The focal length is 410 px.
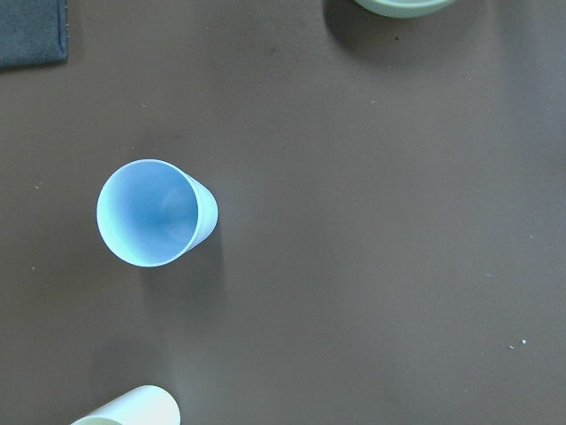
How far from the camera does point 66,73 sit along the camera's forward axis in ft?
1.28

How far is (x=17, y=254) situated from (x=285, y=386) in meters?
0.28

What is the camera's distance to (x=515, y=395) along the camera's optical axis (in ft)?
1.10

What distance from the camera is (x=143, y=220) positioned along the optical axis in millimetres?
347

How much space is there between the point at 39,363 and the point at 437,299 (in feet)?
1.21

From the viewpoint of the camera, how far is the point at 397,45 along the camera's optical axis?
353 millimetres

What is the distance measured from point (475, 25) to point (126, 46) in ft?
1.02

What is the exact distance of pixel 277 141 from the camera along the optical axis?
364mm

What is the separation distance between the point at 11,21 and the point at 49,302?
0.27 meters

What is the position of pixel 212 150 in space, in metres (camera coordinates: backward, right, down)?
(-0.371, -0.065, -0.055)

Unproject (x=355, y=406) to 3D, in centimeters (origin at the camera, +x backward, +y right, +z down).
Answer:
(-35.0, 6.2, 16.8)

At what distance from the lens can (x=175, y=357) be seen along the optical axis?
37.0cm

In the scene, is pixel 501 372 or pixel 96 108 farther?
pixel 96 108

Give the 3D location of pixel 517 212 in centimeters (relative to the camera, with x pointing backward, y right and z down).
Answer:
(-33.8, 19.3, 0.1)

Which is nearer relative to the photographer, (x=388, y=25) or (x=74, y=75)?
(x=388, y=25)

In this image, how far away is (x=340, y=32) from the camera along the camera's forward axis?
0.36 metres

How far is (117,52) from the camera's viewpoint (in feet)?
1.26

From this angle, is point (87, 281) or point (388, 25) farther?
point (87, 281)

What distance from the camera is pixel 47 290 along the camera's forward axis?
0.39 meters

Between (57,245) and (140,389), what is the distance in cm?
15.4

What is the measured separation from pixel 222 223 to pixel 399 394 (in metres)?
0.21
